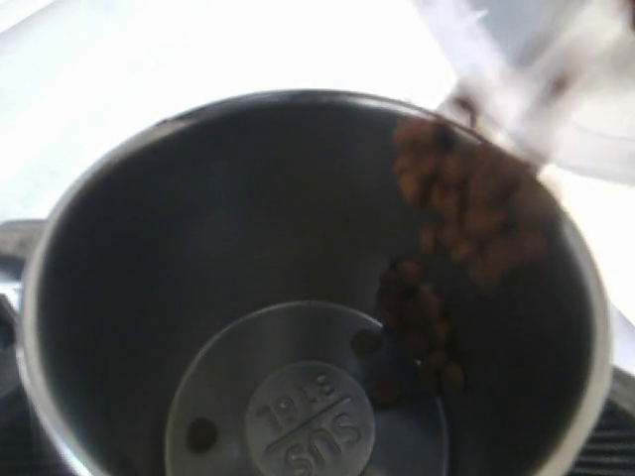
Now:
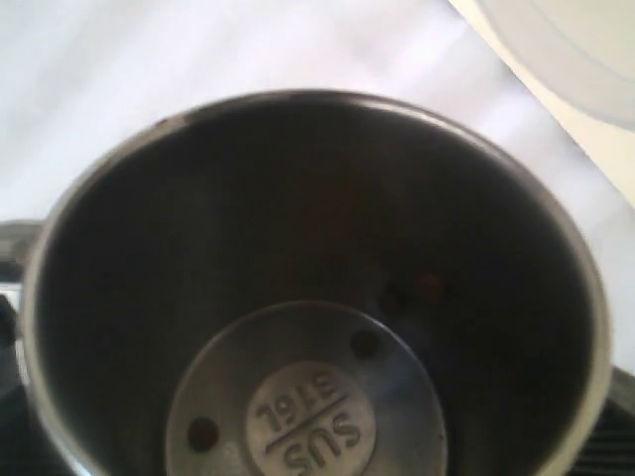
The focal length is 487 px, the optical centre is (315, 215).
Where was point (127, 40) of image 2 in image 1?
[103, 135]
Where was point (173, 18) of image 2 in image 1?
[151, 116]
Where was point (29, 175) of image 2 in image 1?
out of view
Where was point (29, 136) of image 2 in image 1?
out of view
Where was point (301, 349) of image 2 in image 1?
on the gripper
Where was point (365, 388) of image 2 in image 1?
on the gripper
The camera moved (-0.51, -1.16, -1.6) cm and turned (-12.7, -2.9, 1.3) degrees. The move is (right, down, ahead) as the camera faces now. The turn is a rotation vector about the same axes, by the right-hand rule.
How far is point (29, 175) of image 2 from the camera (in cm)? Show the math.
Same point in image 1: out of view, so can't triangulate
Depth ≈ 57.8 cm
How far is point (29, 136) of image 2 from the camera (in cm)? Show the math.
Same point in image 1: out of view, so can't triangulate
Depth ≈ 57.7 cm
